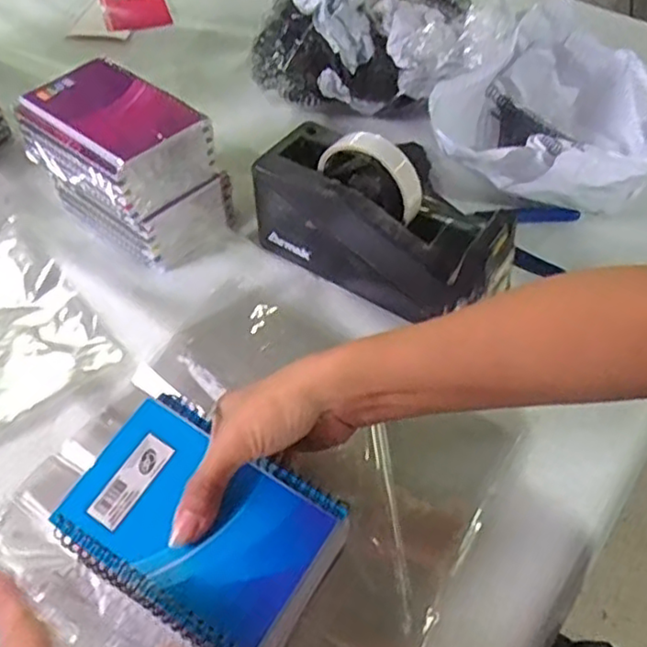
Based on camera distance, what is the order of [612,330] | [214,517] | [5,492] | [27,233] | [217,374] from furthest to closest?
[27,233]
[217,374]
[5,492]
[214,517]
[612,330]

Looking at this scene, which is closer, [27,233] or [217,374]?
[217,374]

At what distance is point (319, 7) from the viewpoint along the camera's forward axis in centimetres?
59.0

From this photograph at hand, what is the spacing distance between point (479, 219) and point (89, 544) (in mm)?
413

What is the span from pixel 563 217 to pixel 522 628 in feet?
1.149

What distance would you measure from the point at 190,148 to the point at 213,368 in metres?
0.171

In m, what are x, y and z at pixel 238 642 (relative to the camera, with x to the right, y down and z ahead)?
(-0.041, 0.153, 0.326)

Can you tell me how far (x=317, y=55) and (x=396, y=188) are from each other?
22.5 cm

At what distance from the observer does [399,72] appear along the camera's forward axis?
61.8 cm

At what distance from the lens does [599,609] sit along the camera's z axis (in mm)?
1132

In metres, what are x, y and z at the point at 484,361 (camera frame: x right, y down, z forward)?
(0.079, 0.018, 0.323)

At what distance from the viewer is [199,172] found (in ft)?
1.733

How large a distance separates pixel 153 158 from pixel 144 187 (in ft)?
0.078

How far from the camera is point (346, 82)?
2.086 feet

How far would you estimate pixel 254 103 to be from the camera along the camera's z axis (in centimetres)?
67.0

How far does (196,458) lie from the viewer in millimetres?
374

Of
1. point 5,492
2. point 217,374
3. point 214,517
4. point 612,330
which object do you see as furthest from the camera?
point 217,374

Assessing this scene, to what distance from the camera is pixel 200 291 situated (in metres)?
0.529

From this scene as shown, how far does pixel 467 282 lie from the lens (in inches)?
17.81

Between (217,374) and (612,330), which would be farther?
(217,374)

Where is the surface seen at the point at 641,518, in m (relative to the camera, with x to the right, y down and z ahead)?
(0.612, 0.373, 1.257)

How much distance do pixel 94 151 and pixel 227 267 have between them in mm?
133
